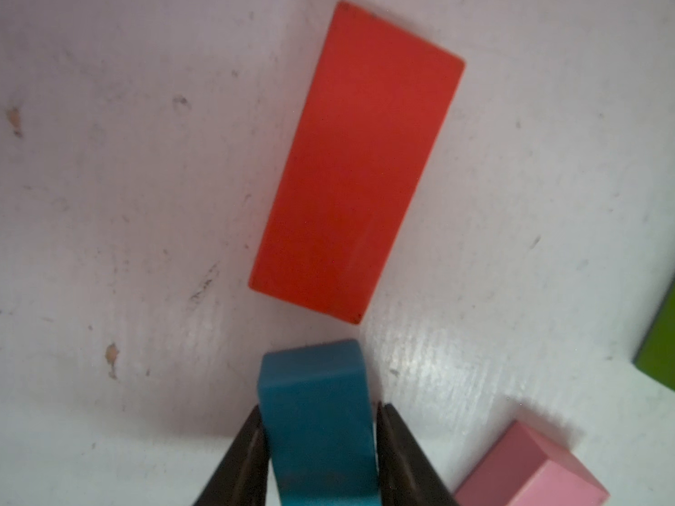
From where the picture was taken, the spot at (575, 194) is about nine centimetres away.
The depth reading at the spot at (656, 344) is ten centimetres.
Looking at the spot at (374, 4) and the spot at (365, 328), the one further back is the spot at (365, 328).
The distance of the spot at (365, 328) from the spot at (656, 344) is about nine centimetres.
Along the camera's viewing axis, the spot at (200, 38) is seven centimetres out.
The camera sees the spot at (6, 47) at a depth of seven centimetres.
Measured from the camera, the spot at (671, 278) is ten centimetres away.
